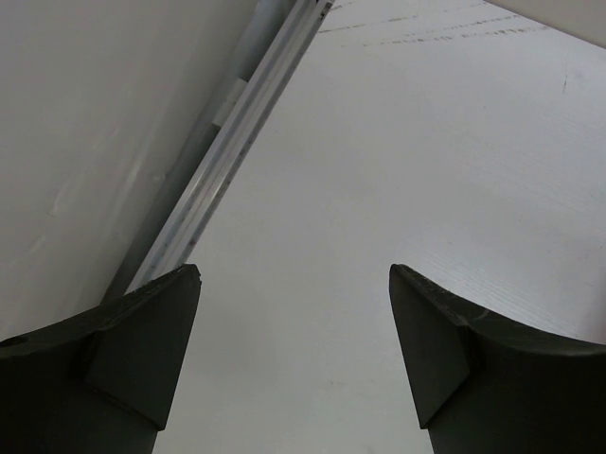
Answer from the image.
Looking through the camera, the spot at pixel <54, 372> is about 65 millimeters away.
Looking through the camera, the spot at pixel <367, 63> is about 443 millimeters away.
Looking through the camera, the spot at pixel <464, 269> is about 395 millimeters away.
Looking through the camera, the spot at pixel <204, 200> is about 428 millimeters away.
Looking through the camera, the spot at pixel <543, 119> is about 422 millimeters away.
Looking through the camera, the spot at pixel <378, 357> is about 382 millimeters away.
